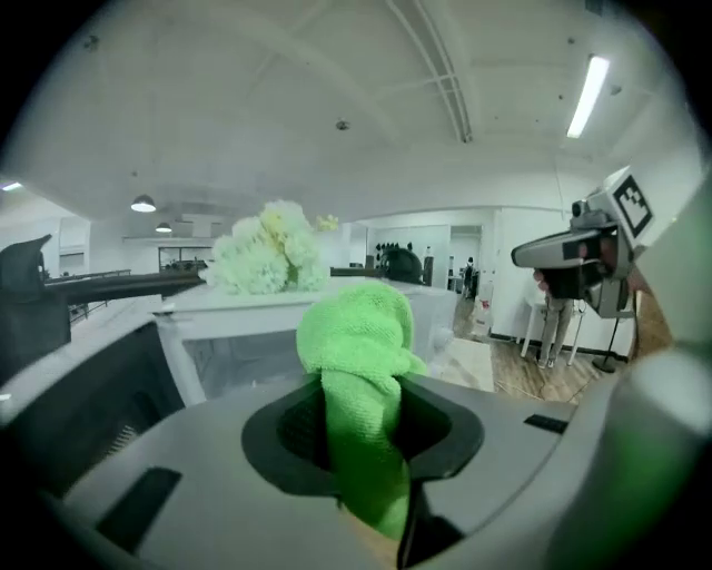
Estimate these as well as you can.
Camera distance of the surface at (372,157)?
326.6cm
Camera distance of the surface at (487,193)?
219.3cm
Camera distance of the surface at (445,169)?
251.5cm
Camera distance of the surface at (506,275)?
225.4cm
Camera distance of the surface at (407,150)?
281.6cm
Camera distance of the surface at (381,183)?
328.8cm
